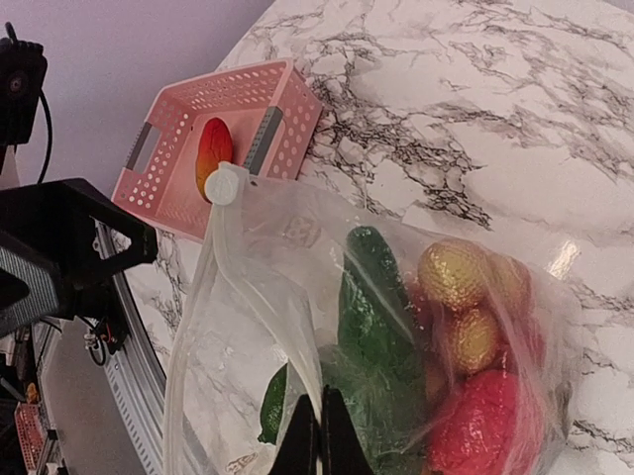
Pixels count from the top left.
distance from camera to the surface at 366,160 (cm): 34
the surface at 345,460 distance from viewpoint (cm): 6
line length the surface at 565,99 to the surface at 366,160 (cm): 21
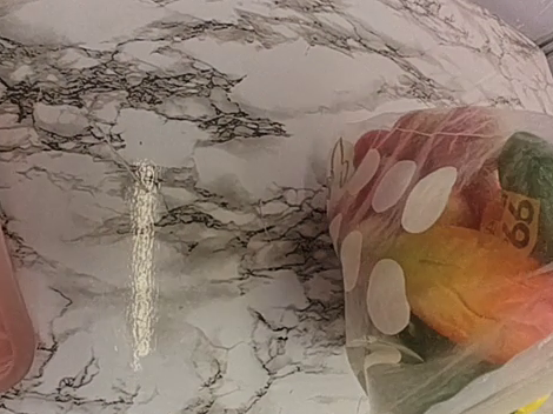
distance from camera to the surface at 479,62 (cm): 46
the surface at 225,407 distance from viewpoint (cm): 23
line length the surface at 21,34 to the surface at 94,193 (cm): 14
